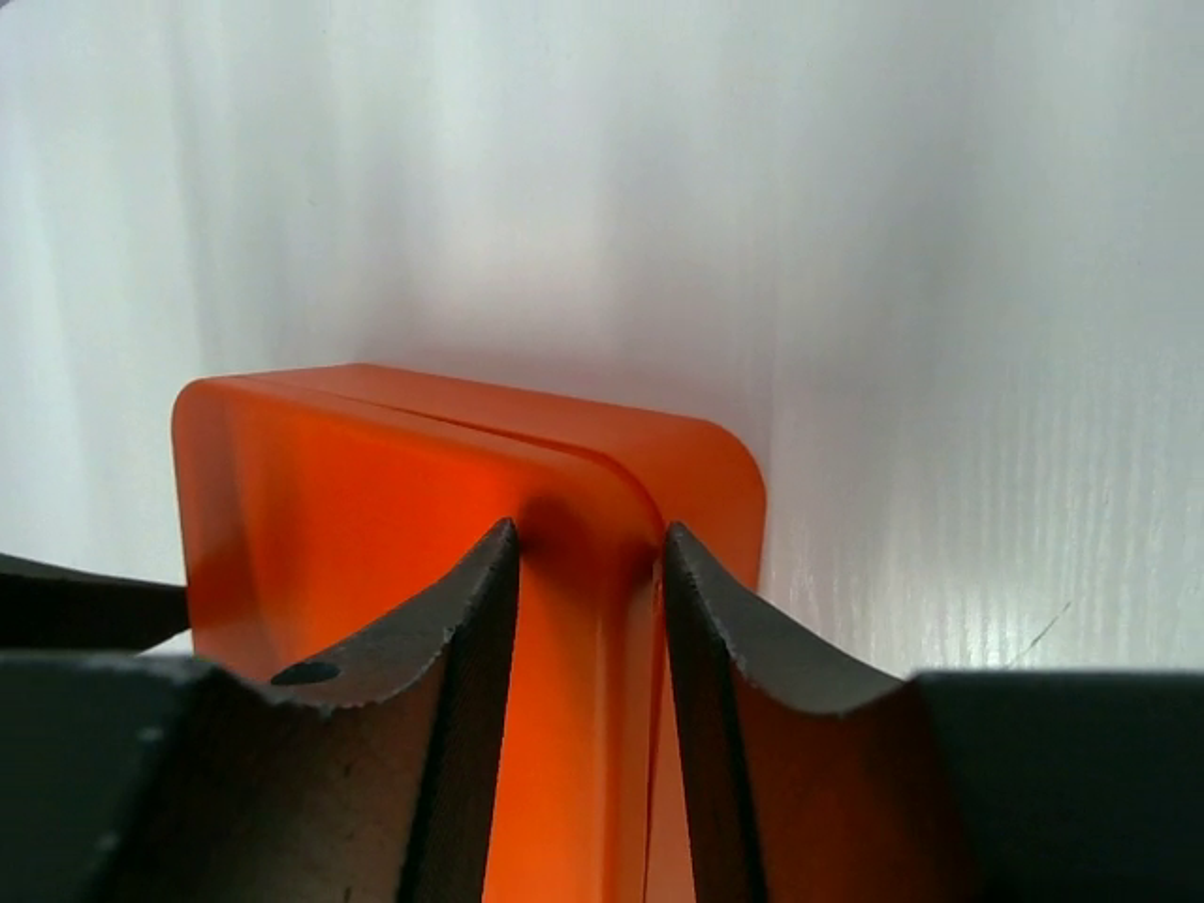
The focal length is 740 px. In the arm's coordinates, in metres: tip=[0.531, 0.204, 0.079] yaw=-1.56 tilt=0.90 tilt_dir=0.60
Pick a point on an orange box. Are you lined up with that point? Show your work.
Orange box: pixel (341, 484)
Spot straight below the gripper: (590, 539)
Offset right in the image ≈ -0.074 m
Offset up in the image ≈ 0.003 m
Image right, in the arm's axes = (cos(yaw), sin(yaw)) = (cos(-1.56), sin(-1.56)) = (0.011, -1.000)
Image up, in the arm's axes = (-sin(yaw), cos(yaw)) = (1.000, 0.011)
Move = offset right × image right + offset up × image up = -0.074 × (0.011, -1.000) + 0.003 × (1.000, 0.011) = (0.002, 0.074) m
Goal = tip + move = (0.531, 0.204) + (0.002, 0.074) = (0.533, 0.278) m
Distance to move = √(0.002² + 0.074²) = 0.074 m
Lined up (within 0.02 m)? 0.074 ≥ 0.02, so no
